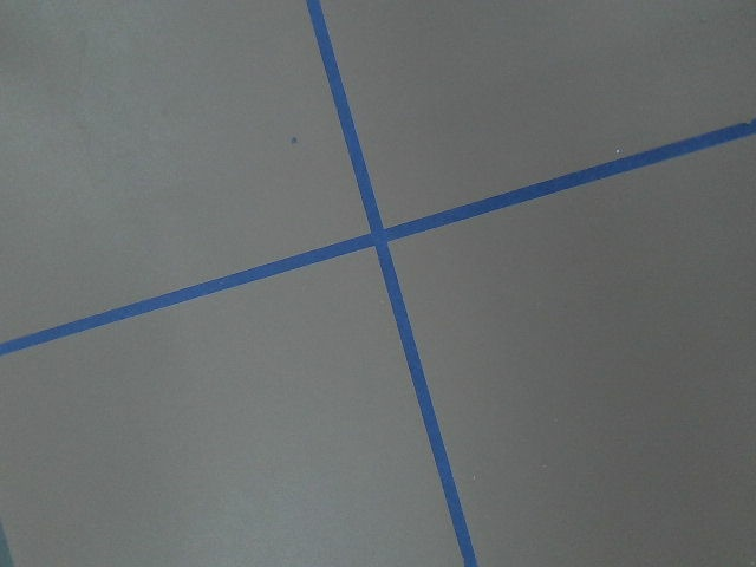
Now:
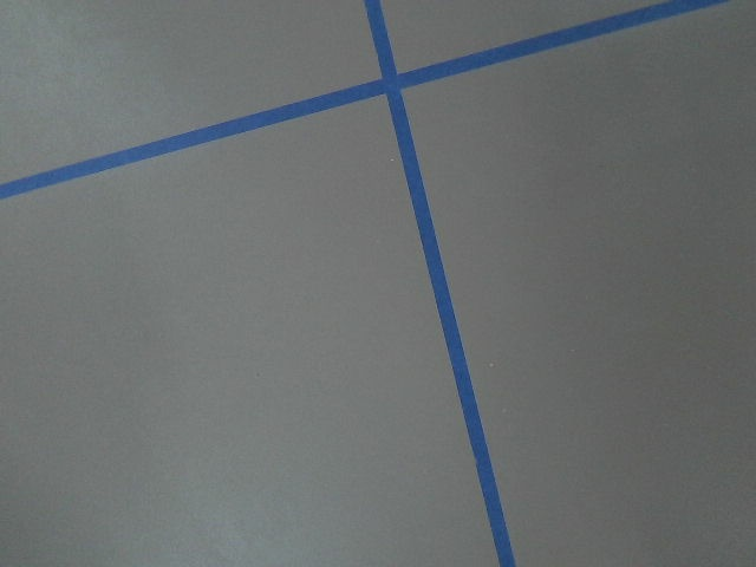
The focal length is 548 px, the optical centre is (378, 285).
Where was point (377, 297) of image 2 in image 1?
[373, 418]
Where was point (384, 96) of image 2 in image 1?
[373, 247]
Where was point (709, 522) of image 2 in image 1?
out of view
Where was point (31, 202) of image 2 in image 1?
[85, 339]
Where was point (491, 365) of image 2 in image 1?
[474, 477]
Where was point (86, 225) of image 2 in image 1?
[130, 357]
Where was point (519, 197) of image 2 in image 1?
[493, 333]
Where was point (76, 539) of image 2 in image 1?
out of view
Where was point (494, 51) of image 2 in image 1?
[466, 207]
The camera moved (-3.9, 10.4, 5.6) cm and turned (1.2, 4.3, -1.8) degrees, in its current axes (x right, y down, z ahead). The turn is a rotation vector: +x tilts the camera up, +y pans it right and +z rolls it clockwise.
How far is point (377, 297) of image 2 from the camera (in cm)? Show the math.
In image 1: (373, 418)
Lens distortion: small
Without the rotation = (373, 418) rotated by (-1.2, -4.3, 1.8) degrees = (327, 430)
Disparity in y = 430 − 297 = 133 px
Pixels from centre = 430 − 285 = 145 px
Depth = (focal length × move down − pixels from centre × move ahead) / disparity = (548 × 10.4 − 145 × 5.6) / 133 = (5699.2 − 812) / 133 = 4887.2 / 133 = 36.7 cm
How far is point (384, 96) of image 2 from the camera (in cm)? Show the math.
In image 1: (373, 247)
Lens distortion: small
Without the rotation = (373, 247) rotated by (-1.2, -4.3, 1.8) degrees = (333, 258)
Disparity in y = 258 − 96 = 162 px
Pixels from centre = 258 − 285 = -27 px
Depth = (focal length × move down − pixels from centre × move ahead) / disparity = (548 × 10.4 − (-27) × 5.6) / 162 = (5699.2 − (-151.2)) / 162 = 5850.4 / 162 = 36.1 cm
